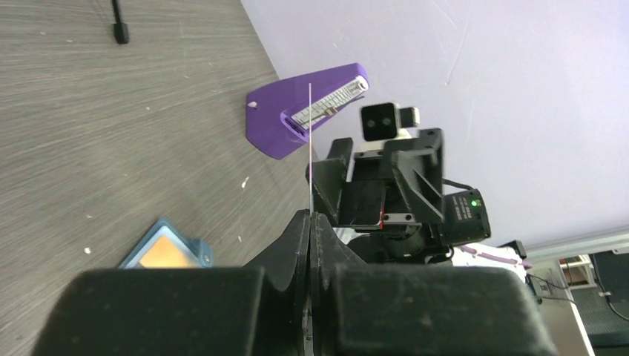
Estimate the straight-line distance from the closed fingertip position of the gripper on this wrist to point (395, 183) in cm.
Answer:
17.9

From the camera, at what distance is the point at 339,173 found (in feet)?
0.984

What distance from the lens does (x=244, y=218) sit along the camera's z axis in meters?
0.448

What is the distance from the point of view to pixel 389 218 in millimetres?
290

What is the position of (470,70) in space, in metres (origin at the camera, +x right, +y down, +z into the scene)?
(0.306, -0.212, 0.623)

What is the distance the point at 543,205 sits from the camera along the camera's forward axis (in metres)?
0.683

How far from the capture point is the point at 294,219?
13.0 centimetres

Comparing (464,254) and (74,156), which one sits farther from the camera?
(464,254)

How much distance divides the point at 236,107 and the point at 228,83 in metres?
0.043

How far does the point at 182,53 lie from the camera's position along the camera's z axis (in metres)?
0.449

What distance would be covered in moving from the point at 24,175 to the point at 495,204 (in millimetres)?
781

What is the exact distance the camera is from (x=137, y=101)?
355mm

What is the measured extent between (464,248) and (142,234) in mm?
404

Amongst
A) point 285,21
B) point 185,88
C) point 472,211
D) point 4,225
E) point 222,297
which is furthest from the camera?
point 285,21

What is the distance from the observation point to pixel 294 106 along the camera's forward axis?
0.502 m

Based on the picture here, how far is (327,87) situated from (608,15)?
0.496 meters

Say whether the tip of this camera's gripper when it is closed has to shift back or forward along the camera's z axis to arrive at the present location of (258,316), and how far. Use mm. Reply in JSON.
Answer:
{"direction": "back", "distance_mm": 115}

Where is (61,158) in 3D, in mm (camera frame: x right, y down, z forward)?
(-215, -18, 270)

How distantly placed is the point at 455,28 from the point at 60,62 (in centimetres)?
61.6

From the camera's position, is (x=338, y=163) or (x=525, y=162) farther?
(x=525, y=162)

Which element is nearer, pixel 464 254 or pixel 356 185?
pixel 356 185

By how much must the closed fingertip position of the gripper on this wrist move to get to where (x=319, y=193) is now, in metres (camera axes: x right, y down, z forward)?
(0.007, -0.007, 0.109)

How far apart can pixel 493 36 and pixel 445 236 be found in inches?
17.83

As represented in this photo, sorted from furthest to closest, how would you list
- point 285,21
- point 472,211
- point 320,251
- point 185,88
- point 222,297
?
point 285,21, point 185,88, point 472,211, point 320,251, point 222,297

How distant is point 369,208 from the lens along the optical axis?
294mm

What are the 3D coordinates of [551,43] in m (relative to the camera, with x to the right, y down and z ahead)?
(0.427, -0.244, 0.571)

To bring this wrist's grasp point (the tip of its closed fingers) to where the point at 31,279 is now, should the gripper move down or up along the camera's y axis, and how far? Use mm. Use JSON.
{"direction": "down", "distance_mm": 54}
